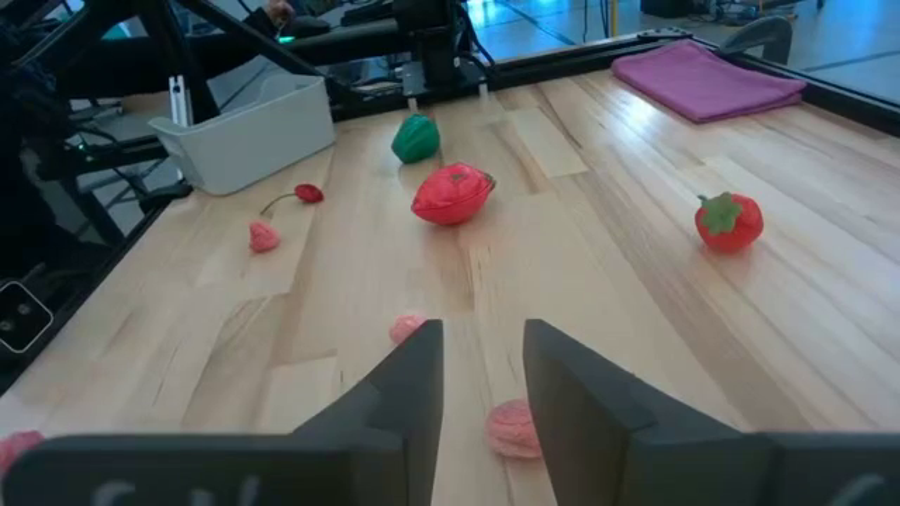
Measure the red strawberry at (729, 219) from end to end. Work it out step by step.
Physical size: about 3.9 cm
Opposite edges: (729, 193), (729, 252)
Apparent size = 252 - 193 = 59 px
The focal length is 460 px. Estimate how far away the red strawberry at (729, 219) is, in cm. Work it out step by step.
Depth = focal length * physical size / apparent size = 460 * 3.9 / 59 = 30.4 cm
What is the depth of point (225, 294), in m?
0.372
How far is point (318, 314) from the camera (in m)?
0.331
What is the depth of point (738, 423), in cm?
21.2
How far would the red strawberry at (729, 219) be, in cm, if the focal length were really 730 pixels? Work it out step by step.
Depth = focal length * physical size / apparent size = 730 * 3.9 / 59 = 48.3 cm
